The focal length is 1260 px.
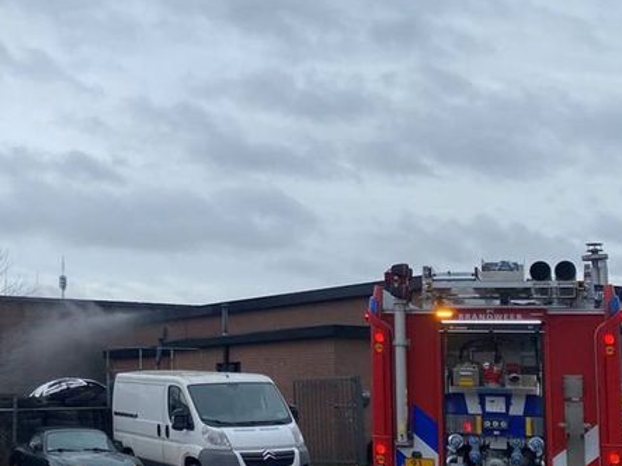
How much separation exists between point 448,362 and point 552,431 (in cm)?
116

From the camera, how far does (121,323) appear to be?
44.0 m

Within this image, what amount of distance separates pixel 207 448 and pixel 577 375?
8.82m

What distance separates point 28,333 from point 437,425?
32.5 m

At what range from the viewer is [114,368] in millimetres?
39189

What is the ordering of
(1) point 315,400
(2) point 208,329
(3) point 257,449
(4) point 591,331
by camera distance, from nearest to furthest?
1. (4) point 591,331
2. (3) point 257,449
3. (1) point 315,400
4. (2) point 208,329

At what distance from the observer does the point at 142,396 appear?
867 inches

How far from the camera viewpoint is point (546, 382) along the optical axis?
12429 millimetres

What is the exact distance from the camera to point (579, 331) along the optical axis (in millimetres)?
12460

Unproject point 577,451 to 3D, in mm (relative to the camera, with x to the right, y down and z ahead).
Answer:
(2428, 2005, 12229)

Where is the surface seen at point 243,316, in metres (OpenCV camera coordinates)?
(-2.02, 2.48, 37.61)

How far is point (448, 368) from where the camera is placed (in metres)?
12.8

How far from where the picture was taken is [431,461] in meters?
12.5

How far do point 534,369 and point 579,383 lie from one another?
51 cm

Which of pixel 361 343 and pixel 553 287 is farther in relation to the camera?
pixel 361 343

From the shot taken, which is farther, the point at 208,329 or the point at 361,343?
the point at 208,329

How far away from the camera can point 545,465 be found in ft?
40.6

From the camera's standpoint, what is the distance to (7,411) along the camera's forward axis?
2336 cm

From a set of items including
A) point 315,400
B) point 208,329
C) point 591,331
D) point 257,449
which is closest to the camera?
point 591,331

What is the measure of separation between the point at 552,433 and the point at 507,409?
53cm

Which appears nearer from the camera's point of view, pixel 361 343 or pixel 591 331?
pixel 591 331

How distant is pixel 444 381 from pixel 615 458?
1.68m

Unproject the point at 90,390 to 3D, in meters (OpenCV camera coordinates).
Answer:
(-4.70, 3.38, 26.71)
